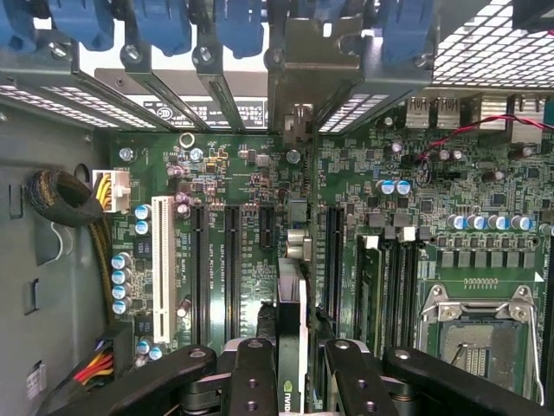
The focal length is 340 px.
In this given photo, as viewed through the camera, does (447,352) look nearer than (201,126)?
No

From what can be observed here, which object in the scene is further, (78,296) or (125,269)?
(125,269)

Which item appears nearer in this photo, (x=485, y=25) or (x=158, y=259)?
(x=485, y=25)

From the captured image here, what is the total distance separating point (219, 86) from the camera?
111mm

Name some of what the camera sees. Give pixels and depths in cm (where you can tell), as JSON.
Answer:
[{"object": "empty CPU socket", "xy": [472, 330], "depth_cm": 21.6}, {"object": "motherboard", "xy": [234, 172], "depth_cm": 20.7}, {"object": "gpu", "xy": [292, 299]}]

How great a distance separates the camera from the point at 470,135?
202mm

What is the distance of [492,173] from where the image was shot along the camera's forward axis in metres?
0.201

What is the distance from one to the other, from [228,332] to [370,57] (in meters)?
0.177

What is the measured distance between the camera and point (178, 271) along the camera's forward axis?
0.689 ft

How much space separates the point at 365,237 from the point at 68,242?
0.511ft

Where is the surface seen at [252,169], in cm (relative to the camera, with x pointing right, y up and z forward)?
(-1.4, 2.6, 20.7)

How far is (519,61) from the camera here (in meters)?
0.133

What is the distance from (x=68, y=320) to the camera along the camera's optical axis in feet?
0.580

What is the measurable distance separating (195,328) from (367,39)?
0.606 feet

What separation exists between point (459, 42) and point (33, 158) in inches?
6.98

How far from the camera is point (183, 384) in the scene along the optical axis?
0.288ft

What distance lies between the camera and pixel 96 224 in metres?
0.195

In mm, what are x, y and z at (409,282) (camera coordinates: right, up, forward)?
(84, -44, 212)
